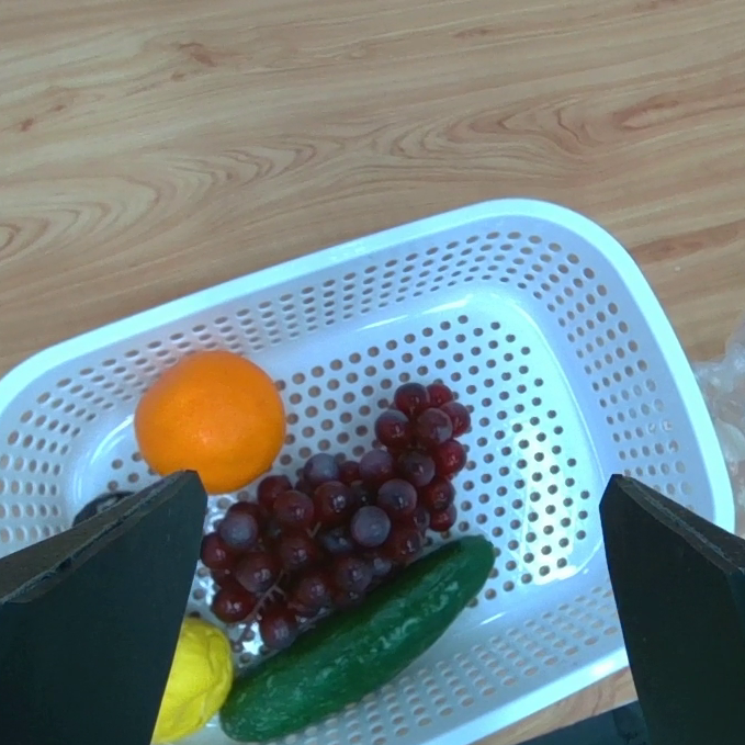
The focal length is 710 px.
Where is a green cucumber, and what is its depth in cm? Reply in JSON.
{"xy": [362, 642], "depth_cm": 37.0}
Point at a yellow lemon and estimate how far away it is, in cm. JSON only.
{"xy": [192, 675], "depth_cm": 34.4}
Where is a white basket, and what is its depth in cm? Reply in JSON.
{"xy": [667, 444], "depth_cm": 38.7}
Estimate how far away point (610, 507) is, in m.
0.144
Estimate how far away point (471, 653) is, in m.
0.401
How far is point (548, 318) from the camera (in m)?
0.445
